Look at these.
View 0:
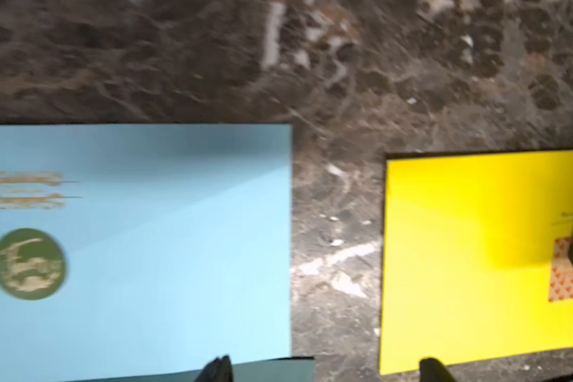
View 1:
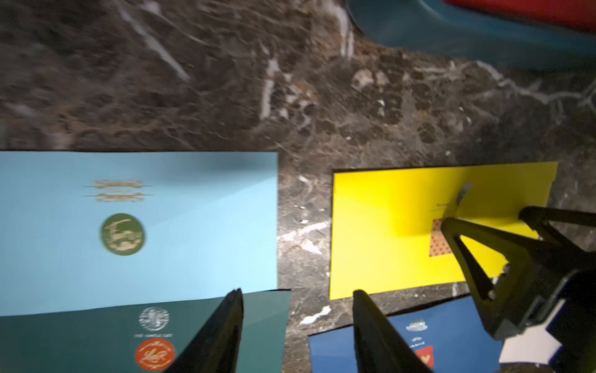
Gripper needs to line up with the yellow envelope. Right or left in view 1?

right

